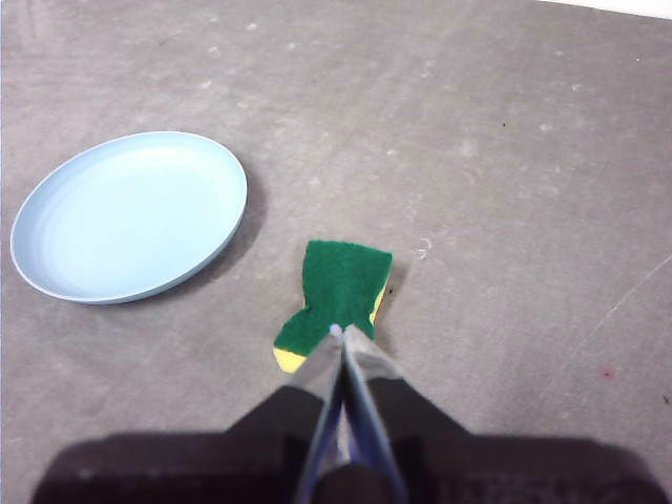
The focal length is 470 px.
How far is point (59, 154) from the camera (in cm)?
50.7
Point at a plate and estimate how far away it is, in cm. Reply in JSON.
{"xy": [131, 215], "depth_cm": 44.0}
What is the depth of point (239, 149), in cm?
49.8
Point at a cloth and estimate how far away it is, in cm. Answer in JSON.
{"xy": [338, 291], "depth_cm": 33.7}
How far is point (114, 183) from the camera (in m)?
0.468
